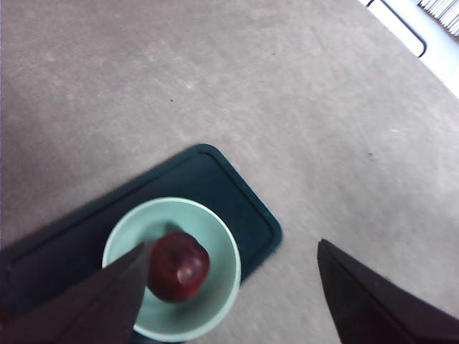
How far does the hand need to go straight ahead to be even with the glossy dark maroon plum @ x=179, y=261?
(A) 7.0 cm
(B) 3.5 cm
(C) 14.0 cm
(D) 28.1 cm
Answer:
C
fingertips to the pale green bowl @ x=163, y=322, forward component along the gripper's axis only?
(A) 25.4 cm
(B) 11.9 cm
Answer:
B
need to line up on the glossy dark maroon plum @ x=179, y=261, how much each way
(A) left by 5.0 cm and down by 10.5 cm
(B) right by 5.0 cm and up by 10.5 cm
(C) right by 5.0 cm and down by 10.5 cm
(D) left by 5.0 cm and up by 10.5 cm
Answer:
A
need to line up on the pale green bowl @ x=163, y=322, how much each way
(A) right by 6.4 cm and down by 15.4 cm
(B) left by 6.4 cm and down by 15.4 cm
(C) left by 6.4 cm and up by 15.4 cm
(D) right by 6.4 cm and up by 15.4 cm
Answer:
B
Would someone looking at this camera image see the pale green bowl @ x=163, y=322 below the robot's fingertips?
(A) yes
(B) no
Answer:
A
